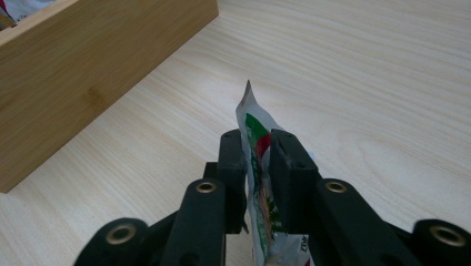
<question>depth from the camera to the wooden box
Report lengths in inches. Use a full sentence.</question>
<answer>The z-distance from the camera to the wooden box is 6.0 in.</answer>
